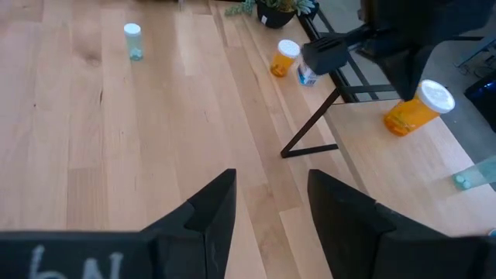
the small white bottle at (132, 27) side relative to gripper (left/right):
left
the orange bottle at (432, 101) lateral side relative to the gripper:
right
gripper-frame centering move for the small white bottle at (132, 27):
left: 8 inches; up: 3 inches
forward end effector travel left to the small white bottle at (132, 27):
14 inches
